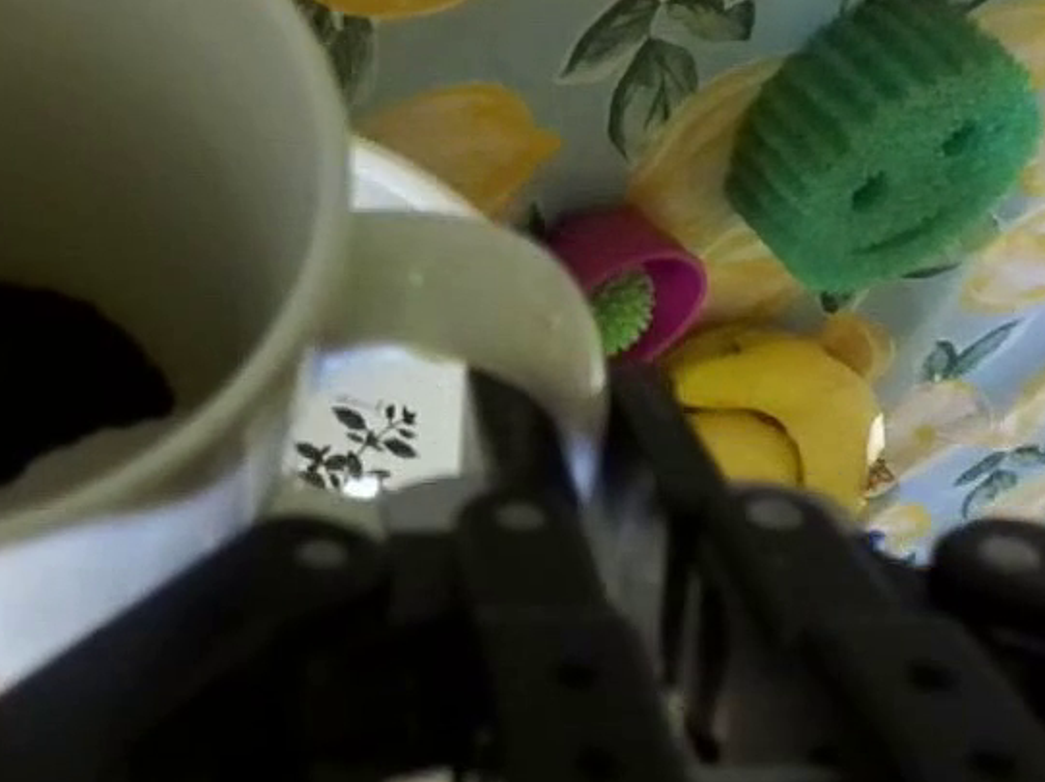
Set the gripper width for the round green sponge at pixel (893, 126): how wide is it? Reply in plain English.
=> Somewhere near 9 centimetres.
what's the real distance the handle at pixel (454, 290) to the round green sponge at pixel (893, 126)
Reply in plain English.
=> Close to 31 centimetres.
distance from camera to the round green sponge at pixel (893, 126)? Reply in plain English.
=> 42 centimetres.
